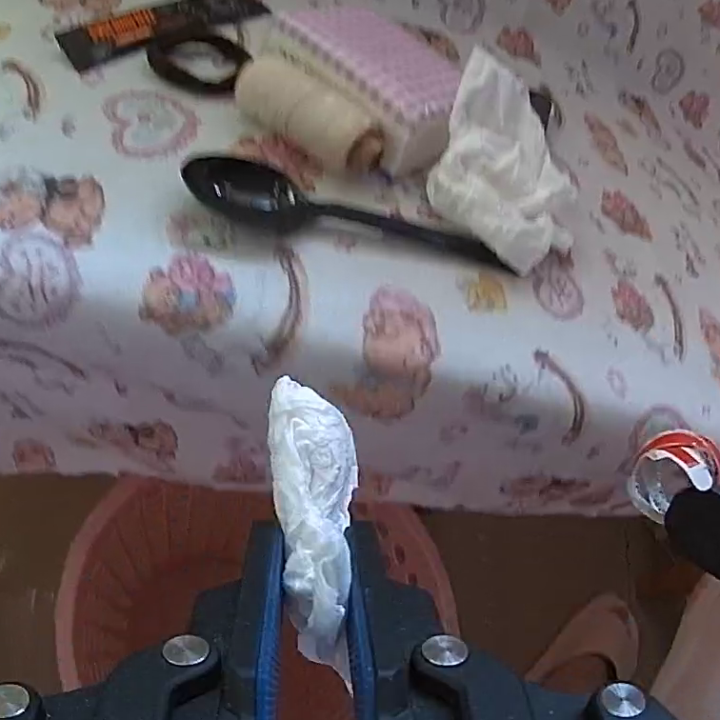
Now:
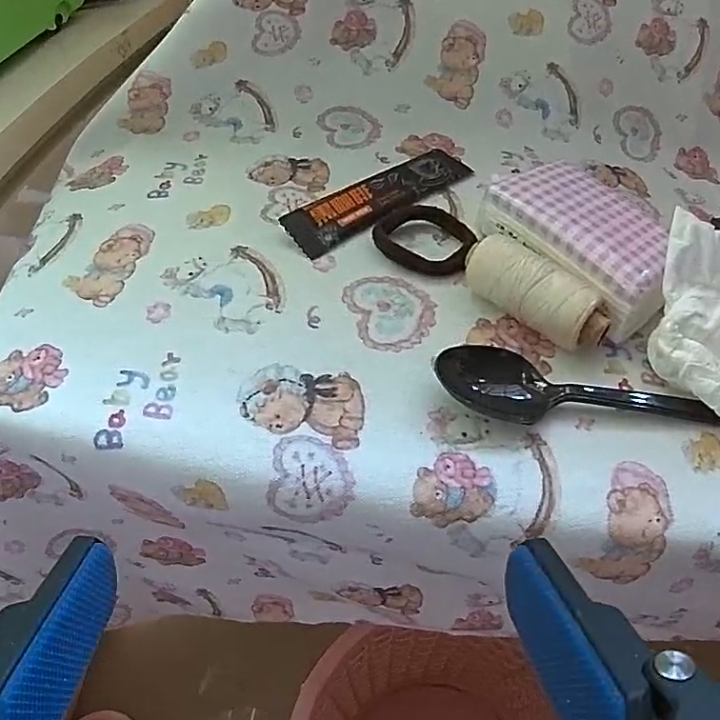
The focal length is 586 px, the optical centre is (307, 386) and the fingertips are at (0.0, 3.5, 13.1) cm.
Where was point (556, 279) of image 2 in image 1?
[329, 98]
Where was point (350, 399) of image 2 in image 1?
[90, 200]
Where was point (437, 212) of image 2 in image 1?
[221, 40]
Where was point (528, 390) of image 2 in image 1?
[278, 201]
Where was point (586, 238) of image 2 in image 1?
[370, 66]
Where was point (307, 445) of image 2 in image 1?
[36, 243]
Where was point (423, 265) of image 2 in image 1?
[194, 84]
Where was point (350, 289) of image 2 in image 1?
[113, 100]
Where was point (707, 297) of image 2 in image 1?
[499, 141]
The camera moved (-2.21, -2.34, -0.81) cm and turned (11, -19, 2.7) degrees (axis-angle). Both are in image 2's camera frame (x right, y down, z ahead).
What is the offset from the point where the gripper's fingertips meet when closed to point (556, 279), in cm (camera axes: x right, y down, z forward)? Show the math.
In image 1: (329, 98)
Lens distortion: too large to triangulate
Depth by eye ≈ 17.8 cm
Right of the camera ≈ 8.2 cm
Down from the camera ≈ -3.5 cm
From the fingertips = (right, down, depth) - fingertips = (8.2, -3.5, 17.8) - (0.0, 3.5, 13.1) = (8.2, -7.0, 4.7) cm
Between the fingers? no
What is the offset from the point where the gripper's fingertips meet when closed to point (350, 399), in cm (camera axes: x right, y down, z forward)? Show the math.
In image 1: (90, 200)
Lens distortion: too large to triangulate
Depth by eye ≈ 17.9 cm
Right of the camera = (x - centre x) · depth / focal length = (350 - 307) · 17.9 / 586 = 1.3 cm
Down from the camera = (y - centre y) · depth / focal length = (399 - 386) · 17.9 / 586 = 0.4 cm
From the fingertips = (right, down, depth) - fingertips = (1.3, 0.4, 17.9) - (0.0, 3.5, 13.1) = (1.3, -3.1, 4.8) cm
Between the fingers? no
